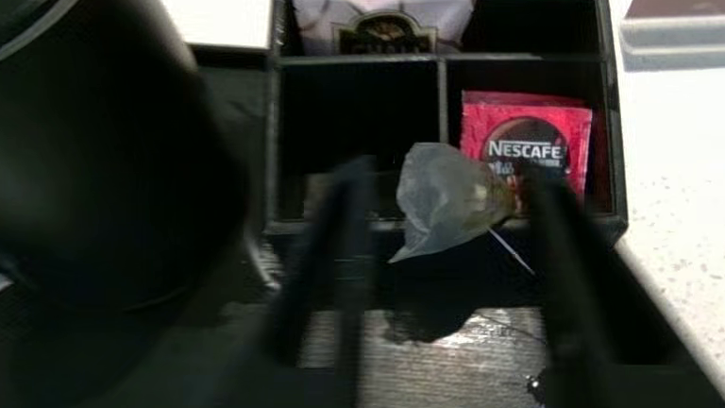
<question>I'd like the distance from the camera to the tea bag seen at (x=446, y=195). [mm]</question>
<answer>about 250 mm</answer>
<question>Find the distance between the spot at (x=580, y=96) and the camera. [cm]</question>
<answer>about 31.2 cm</answer>
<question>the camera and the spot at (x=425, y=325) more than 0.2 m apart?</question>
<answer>yes</answer>
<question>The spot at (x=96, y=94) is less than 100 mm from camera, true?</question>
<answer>no</answer>
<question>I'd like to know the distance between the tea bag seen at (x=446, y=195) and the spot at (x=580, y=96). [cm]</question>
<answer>about 11.1 cm</answer>
